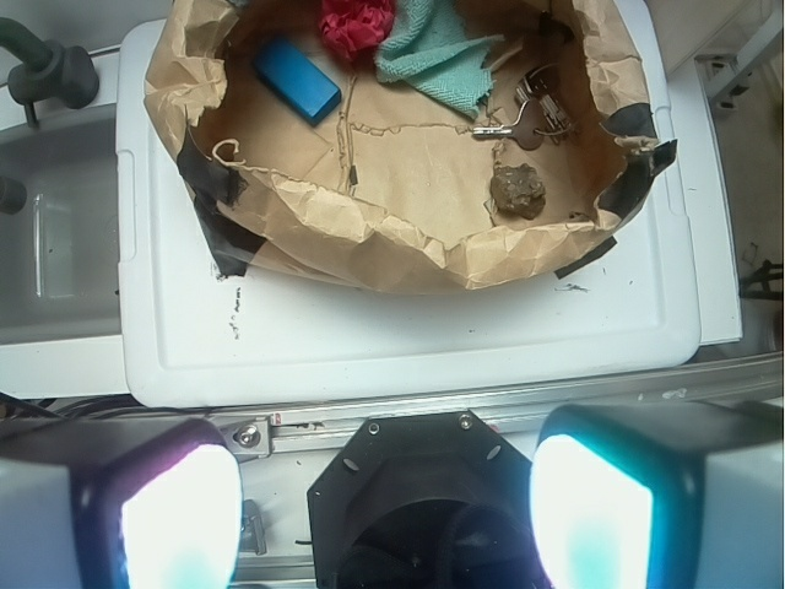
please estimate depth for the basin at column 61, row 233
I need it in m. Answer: 0.305m
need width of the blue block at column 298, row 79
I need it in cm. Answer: 3.3cm
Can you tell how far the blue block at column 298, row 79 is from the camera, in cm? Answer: 28.1cm
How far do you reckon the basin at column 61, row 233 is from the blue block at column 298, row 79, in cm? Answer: 22.1cm
